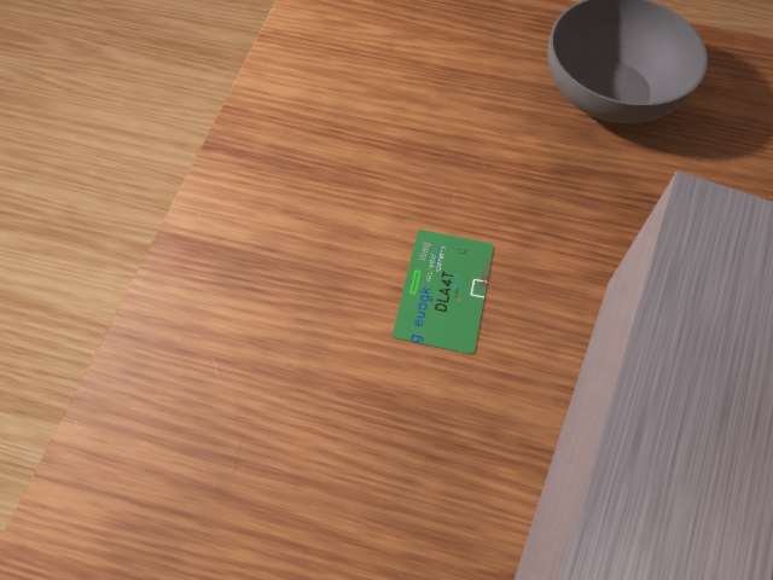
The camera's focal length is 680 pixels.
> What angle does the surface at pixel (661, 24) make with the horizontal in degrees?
78 degrees.
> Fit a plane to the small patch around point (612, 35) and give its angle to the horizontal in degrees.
47 degrees.
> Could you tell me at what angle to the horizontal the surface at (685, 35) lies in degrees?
84 degrees.
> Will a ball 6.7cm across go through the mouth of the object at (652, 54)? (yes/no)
Yes.
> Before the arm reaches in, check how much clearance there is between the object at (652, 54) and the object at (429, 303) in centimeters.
12.7cm.
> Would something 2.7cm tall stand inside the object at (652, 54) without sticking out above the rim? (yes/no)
Yes.
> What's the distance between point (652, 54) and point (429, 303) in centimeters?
28.7cm.
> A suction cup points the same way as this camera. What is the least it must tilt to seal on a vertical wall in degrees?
61 degrees.
